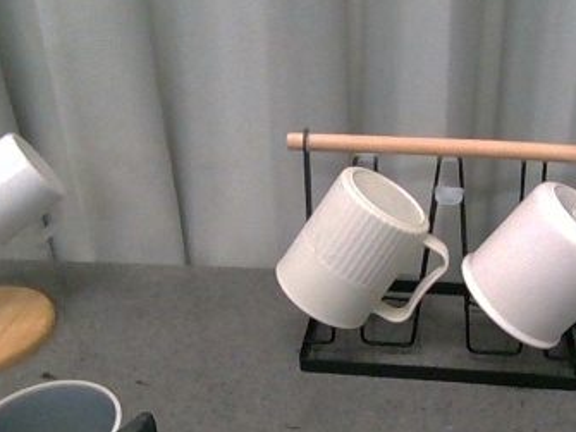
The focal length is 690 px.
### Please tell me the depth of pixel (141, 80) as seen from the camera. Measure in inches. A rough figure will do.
Looks like 25 in.

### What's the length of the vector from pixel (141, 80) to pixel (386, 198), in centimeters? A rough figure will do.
That's roughly 27 cm.

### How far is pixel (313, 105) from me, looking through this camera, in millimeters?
It's roughly 629 mm from the lens.

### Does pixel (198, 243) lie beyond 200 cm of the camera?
no

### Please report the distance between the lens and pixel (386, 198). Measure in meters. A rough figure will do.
Roughly 0.50 m from the viewpoint.

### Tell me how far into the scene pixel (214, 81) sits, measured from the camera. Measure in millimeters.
Approximately 637 mm.

